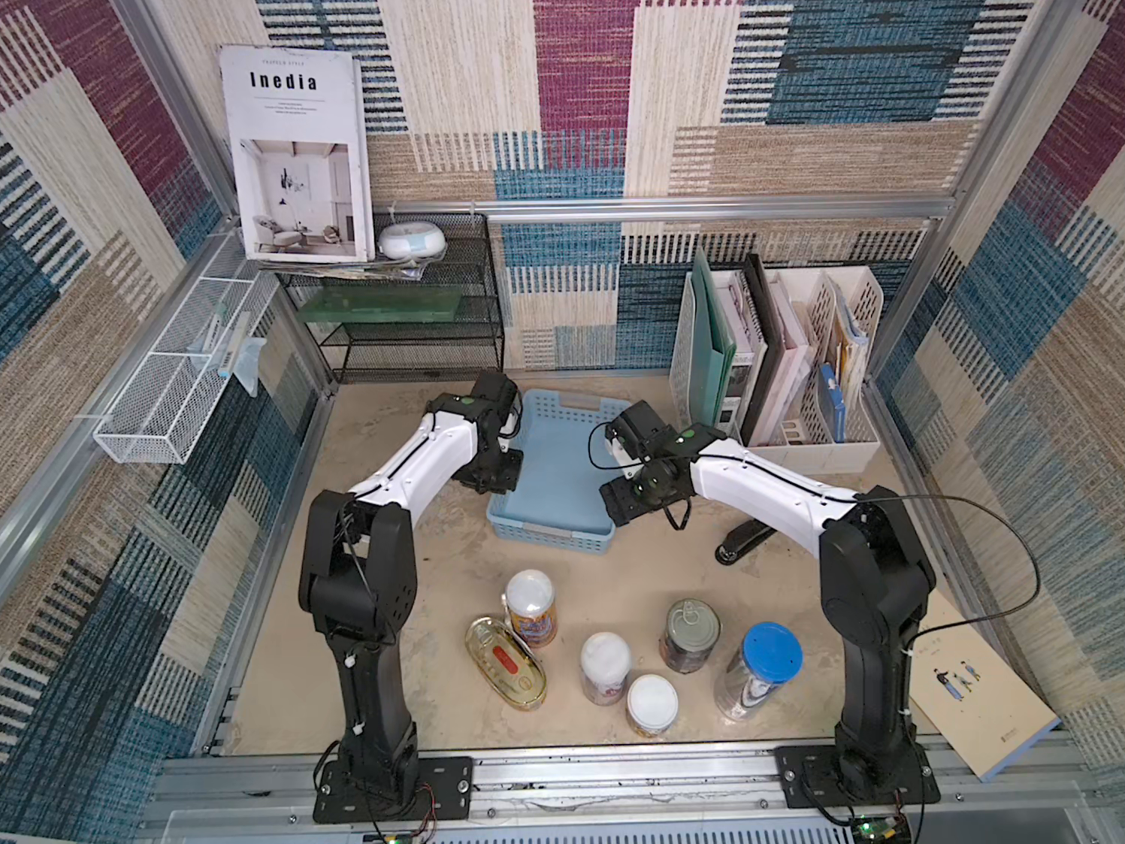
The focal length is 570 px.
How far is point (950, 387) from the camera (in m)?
1.017
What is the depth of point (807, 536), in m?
0.541
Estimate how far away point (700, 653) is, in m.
0.775
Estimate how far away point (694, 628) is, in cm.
78.5
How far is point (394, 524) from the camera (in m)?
0.512
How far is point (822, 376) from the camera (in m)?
0.981
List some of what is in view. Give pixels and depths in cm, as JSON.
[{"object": "dark tomato tin can", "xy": [693, 629], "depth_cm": 78.4}, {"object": "orange fruit can white lid", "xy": [653, 700], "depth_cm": 75.9}, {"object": "black wire shelf", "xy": [427, 307], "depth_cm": 101.9}, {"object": "pink book in organizer", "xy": [785, 401], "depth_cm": 99.3}, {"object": "white round device", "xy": [403, 240], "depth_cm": 87.1}, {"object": "green folder", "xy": [712, 350], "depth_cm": 83.0}]
